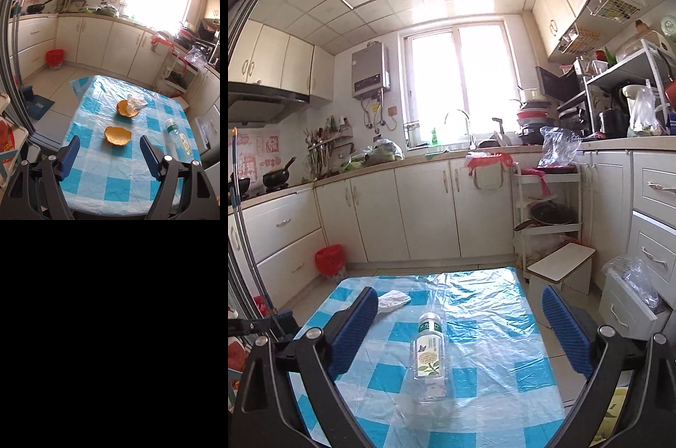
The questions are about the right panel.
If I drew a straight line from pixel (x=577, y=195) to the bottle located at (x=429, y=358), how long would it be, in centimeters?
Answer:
113.5
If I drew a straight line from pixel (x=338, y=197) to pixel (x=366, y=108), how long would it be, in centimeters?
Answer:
93.7
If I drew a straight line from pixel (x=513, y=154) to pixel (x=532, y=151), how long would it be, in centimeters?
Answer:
12.2
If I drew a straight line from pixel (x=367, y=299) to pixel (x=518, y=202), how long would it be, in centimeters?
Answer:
113.8
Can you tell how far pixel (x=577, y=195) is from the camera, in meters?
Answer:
1.033
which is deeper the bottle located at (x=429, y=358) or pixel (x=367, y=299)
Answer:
bottle located at (x=429, y=358)
